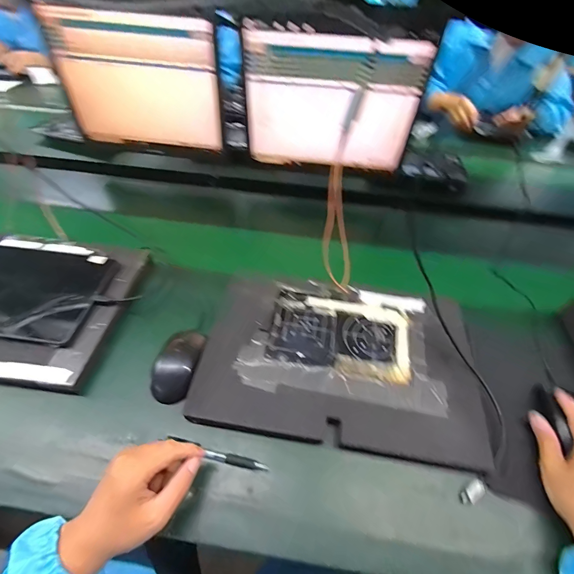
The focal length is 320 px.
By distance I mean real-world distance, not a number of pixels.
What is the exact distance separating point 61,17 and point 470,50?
115.3cm

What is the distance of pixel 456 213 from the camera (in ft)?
2.440

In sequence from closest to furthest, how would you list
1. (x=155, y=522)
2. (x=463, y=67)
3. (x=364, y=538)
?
(x=155, y=522)
(x=364, y=538)
(x=463, y=67)

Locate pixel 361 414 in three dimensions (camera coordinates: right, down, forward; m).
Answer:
(0.099, 0.170, 0.421)

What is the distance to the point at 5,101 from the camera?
1.131 meters

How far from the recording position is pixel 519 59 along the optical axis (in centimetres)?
105.8

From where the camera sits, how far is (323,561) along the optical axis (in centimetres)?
35.5

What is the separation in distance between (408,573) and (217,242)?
0.631 m

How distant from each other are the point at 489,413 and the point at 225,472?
0.354 metres

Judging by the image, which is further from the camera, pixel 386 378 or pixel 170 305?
pixel 170 305

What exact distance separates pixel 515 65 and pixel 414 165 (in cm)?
63.6

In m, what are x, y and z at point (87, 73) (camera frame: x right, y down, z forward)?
(-0.426, -0.457, 0.676)

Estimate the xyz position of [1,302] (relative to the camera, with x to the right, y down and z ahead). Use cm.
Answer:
(-43.7, 2.4, 48.5)

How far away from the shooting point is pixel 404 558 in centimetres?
35.4

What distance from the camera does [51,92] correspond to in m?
1.171

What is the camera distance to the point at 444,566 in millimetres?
345

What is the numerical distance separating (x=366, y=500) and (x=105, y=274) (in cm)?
50.1

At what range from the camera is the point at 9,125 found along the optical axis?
1070 millimetres

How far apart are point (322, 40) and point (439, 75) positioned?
29.67 inches

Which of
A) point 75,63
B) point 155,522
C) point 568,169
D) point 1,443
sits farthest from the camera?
point 568,169

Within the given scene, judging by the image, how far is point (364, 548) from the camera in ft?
1.189

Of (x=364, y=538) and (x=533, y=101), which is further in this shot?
(x=533, y=101)

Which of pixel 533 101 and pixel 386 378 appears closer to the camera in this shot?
pixel 386 378
